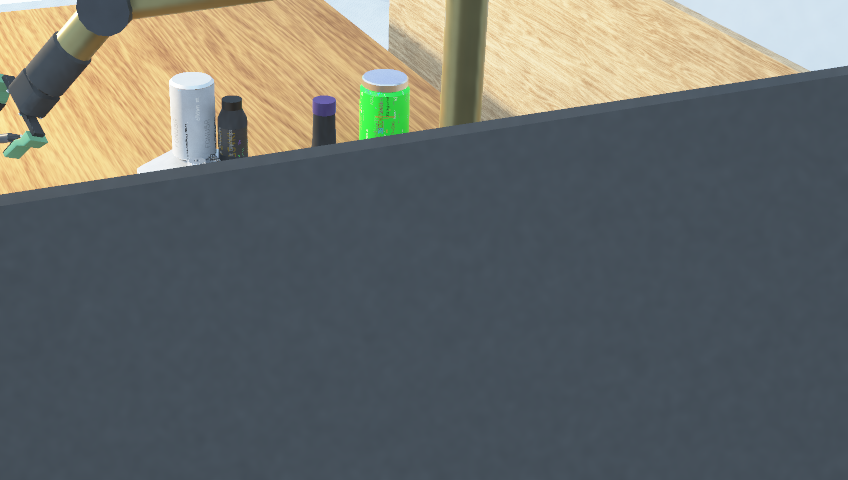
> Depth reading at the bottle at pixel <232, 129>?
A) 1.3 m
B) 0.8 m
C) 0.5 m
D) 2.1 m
D
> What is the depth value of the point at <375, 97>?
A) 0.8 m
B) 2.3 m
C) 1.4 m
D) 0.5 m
B
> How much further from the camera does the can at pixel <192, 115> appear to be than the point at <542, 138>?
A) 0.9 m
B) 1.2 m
A
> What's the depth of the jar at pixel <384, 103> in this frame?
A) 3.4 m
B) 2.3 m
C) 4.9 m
B
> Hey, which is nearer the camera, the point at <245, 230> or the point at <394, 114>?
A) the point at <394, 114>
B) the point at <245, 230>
B
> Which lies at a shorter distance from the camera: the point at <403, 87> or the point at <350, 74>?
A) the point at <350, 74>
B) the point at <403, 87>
B
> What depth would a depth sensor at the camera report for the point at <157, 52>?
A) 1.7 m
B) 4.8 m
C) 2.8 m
C
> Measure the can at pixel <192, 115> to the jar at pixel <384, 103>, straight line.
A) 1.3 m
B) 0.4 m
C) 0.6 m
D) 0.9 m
B
